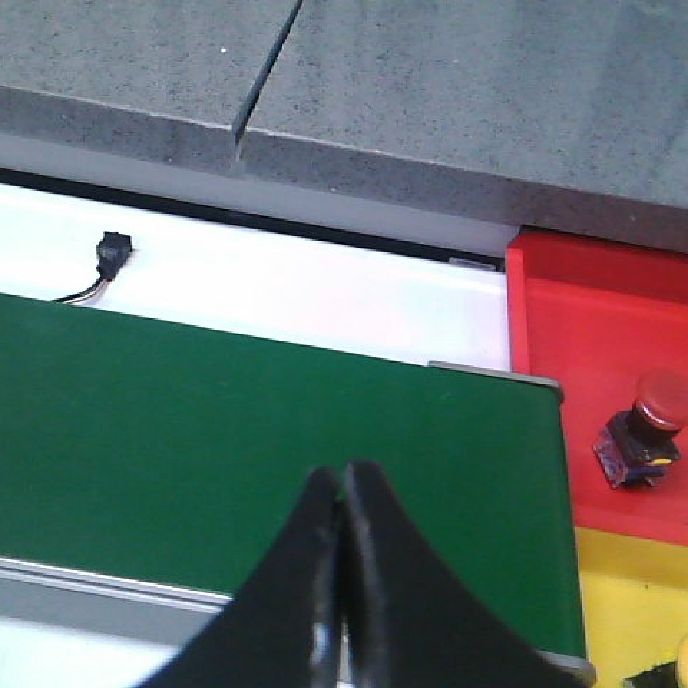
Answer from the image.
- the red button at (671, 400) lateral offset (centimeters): 18 right
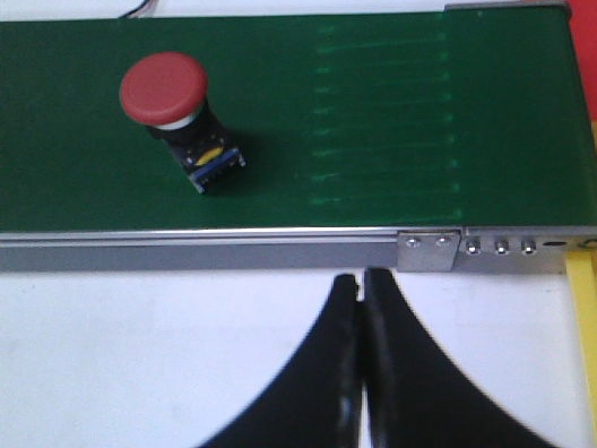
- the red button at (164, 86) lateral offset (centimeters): 9 left
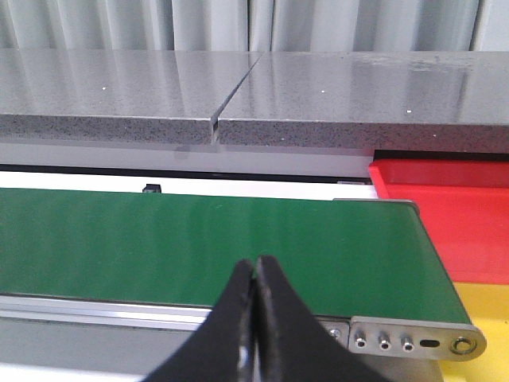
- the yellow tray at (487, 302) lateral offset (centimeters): 19 right
